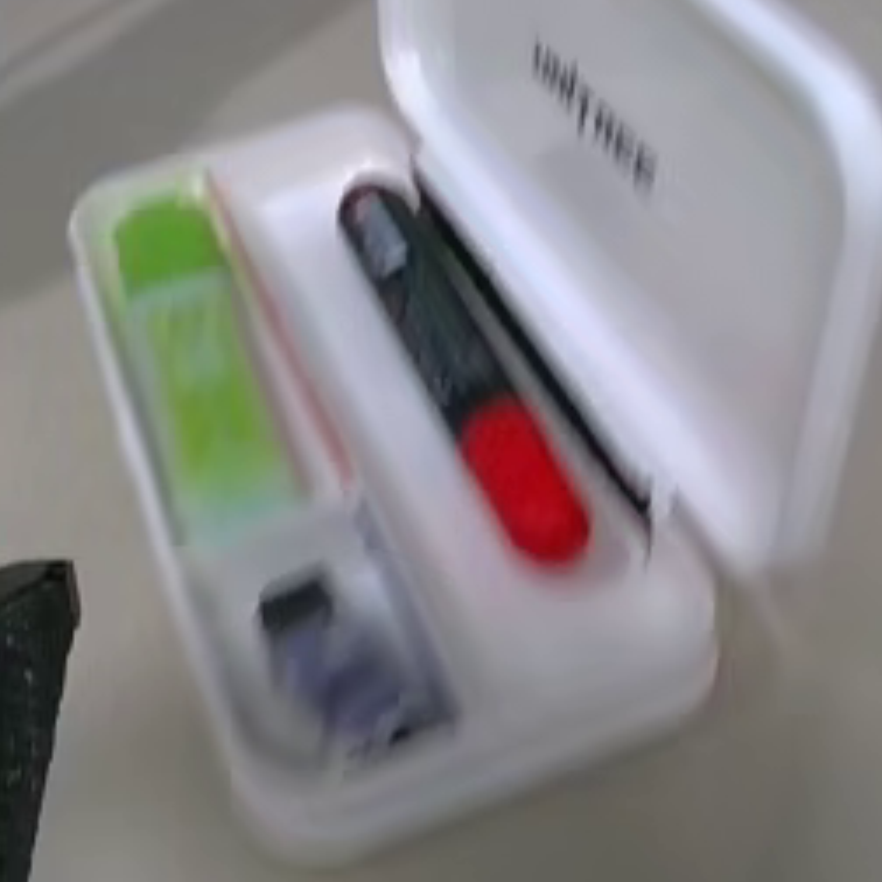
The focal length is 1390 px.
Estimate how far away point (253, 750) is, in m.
0.246
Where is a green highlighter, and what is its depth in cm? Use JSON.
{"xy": [218, 439], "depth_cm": 29.1}
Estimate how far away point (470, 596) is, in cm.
26.6
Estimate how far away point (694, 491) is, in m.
0.267
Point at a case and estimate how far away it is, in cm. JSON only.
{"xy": [652, 159], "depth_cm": 23.9}
